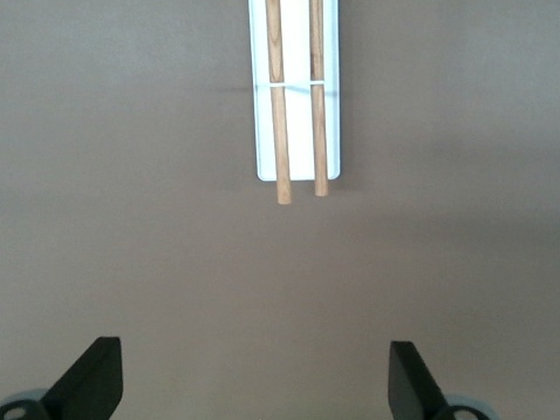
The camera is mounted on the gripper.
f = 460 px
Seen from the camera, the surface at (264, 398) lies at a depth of 26.4 inches.
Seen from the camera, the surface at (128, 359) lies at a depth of 26.3 inches.
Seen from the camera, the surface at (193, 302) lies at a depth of 25.1 inches.
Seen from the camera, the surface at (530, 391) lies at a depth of 25.2 inches.
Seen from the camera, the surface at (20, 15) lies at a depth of 21.8 inches.
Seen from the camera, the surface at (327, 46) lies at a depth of 20.9 inches.
